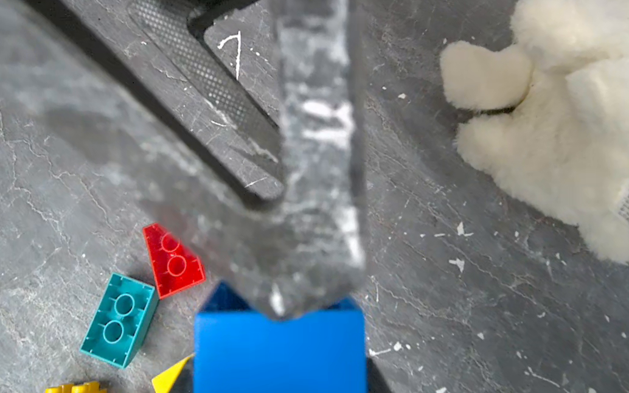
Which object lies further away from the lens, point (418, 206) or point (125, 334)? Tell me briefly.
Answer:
Probably point (418, 206).
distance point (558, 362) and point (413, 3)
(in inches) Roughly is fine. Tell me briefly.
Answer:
Estimated: 11 inches.
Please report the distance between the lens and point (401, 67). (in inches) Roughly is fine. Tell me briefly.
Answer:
The depth is 14 inches.
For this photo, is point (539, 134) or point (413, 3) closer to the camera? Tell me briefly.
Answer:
Point (539, 134) is nearer.
